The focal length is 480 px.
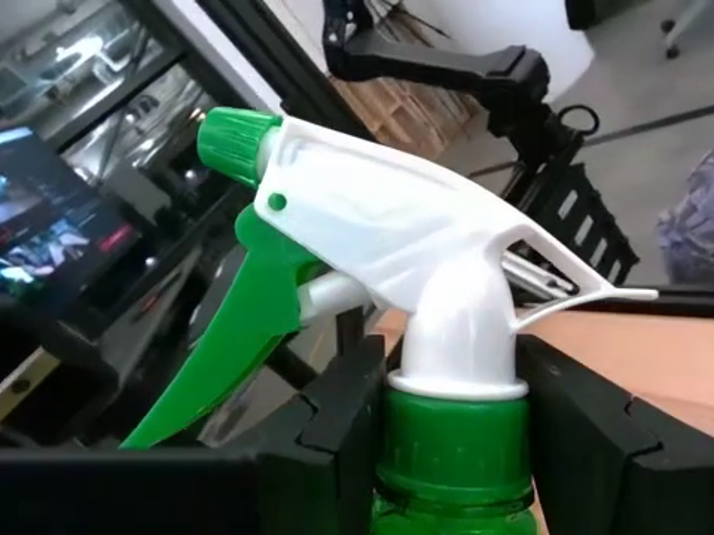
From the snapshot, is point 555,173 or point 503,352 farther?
point 555,173

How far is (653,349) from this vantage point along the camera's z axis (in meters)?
0.34

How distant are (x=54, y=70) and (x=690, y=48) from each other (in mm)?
3436

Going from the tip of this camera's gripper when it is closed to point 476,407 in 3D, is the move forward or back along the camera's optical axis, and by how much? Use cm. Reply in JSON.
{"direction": "back", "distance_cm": 2.4}

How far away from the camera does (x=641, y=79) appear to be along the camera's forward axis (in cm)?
233.6

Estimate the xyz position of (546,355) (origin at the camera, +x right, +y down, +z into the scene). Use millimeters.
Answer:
(37, 17, 90)

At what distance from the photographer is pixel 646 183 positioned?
5.725 ft

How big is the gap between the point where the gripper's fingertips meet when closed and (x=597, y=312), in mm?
357

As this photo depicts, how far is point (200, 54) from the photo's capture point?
122.13 inches

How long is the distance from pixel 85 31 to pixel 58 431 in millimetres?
3416

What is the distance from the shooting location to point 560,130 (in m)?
0.61

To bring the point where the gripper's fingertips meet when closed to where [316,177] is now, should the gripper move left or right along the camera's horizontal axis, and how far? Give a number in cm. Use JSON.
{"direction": "left", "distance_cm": 2.9}

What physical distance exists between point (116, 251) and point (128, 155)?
7.286 ft

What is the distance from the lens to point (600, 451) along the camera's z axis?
63 mm

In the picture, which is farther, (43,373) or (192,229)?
(192,229)

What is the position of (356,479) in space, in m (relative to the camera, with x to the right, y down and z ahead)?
(0.000, 0.031, 0.071)

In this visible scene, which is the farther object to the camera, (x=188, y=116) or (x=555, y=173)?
(x=188, y=116)

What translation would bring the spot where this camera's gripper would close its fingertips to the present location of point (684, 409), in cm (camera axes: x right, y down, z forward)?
(19.5, 7.4, 18.7)

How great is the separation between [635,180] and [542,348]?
6.718ft

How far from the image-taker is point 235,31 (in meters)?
0.41

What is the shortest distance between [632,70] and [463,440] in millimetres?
3011

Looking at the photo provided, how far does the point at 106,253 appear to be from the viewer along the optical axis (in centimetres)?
114.8

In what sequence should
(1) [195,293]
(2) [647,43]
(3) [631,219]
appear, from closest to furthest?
1. (1) [195,293]
2. (3) [631,219]
3. (2) [647,43]

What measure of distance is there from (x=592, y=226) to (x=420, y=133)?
3.01m

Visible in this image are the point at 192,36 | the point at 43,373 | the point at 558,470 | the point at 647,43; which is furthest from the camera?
the point at 192,36

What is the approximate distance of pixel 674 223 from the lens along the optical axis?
76.0 cm

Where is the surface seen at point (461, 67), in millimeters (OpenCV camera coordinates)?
(135, -256, 608)
